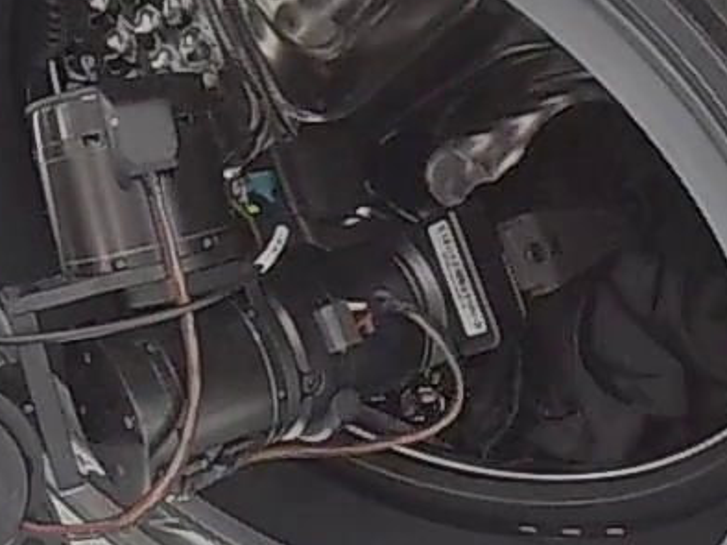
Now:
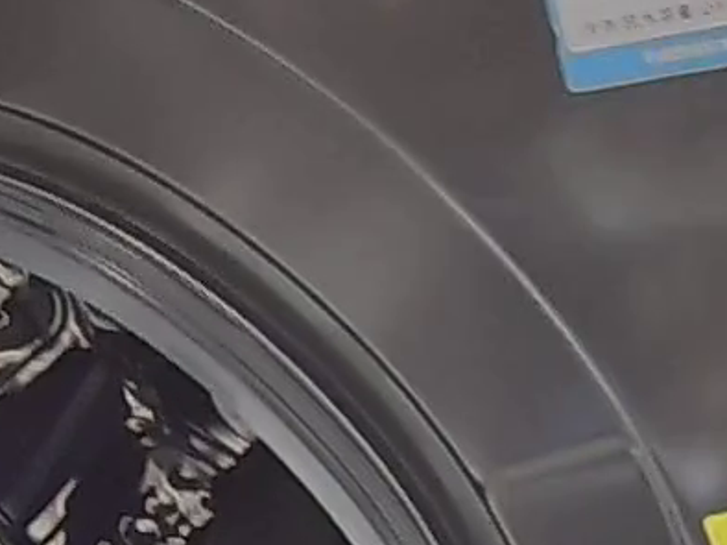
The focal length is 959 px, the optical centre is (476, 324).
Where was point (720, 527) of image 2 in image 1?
out of view
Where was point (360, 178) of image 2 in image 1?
out of view
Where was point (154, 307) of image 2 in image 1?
out of view
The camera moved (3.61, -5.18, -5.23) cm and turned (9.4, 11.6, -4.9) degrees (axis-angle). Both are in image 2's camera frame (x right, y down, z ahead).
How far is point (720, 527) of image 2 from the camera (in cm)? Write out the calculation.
Match in image 1: out of view, so can't triangulate
Estimated depth ≈ 20.3 cm
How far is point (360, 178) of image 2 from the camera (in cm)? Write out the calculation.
Match in image 1: out of view, so can't triangulate
Estimated depth ≈ 18.6 cm
